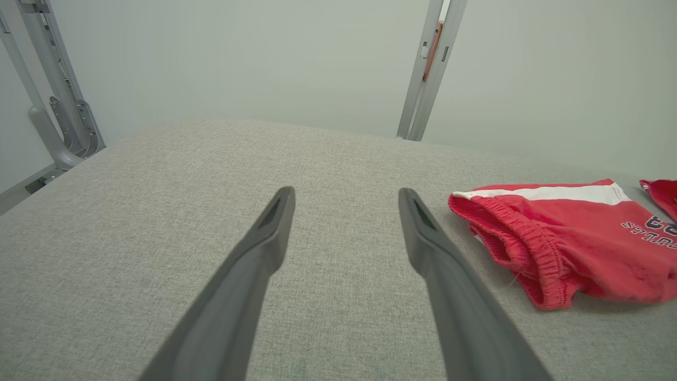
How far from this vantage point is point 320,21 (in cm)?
63.6

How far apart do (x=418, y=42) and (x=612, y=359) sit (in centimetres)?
67.3

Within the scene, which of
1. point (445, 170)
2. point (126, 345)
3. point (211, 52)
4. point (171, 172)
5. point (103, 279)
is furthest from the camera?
point (211, 52)

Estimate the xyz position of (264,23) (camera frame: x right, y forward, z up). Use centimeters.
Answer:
(-18.6, 64.5, 40.0)

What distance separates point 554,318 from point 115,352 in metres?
0.327

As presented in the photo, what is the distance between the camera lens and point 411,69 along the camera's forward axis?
2.239ft

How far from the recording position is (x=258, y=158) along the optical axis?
347 millimetres

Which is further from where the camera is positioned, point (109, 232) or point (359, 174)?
point (359, 174)

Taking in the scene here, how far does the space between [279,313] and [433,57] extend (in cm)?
69.3

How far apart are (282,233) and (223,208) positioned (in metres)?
0.205

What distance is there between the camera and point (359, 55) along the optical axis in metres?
0.673

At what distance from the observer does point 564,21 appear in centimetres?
58.4

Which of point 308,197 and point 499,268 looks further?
point 308,197

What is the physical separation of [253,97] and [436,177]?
605 millimetres

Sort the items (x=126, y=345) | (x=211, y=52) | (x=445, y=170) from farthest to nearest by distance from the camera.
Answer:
(x=211, y=52) > (x=445, y=170) > (x=126, y=345)

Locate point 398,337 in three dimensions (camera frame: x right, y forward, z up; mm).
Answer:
(44, 184, -113)

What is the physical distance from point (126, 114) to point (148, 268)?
855mm

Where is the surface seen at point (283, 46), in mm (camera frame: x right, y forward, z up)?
(-144, 673, 353)

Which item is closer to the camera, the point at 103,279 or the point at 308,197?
the point at 103,279

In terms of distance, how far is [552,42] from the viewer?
610 millimetres

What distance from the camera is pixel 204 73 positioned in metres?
0.726

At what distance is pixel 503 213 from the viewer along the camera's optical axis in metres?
0.225

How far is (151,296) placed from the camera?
0.188m
